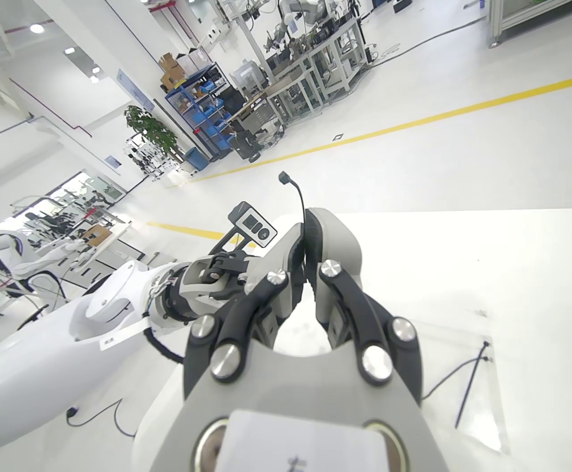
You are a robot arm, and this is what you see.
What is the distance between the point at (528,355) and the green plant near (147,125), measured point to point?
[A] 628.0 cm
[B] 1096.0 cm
A
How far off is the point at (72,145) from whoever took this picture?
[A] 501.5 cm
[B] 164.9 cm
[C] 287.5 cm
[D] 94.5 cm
A
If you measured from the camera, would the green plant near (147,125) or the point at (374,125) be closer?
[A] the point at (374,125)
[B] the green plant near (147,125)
A
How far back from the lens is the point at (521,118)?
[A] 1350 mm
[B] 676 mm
A
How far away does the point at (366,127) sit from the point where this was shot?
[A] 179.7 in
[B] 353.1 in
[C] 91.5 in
C
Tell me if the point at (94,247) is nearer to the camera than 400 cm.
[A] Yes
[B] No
A
